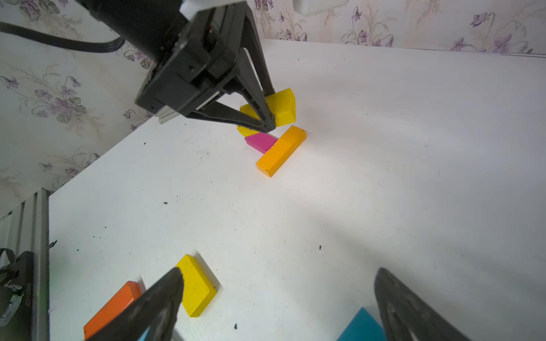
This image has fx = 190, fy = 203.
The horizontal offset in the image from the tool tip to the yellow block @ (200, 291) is 83 millimeters to the left.
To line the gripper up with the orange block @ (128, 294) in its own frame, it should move 179 millimeters to the left and 143 millimeters down.
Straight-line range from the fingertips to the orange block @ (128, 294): 243 millimeters.
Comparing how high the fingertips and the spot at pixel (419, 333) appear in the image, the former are higher.
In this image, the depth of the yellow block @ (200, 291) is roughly 210 millimeters.
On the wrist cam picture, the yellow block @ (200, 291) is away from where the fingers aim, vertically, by 119 millimeters down.
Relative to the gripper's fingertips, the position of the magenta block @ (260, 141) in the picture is higher.
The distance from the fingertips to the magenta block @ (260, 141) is 251 millimeters.
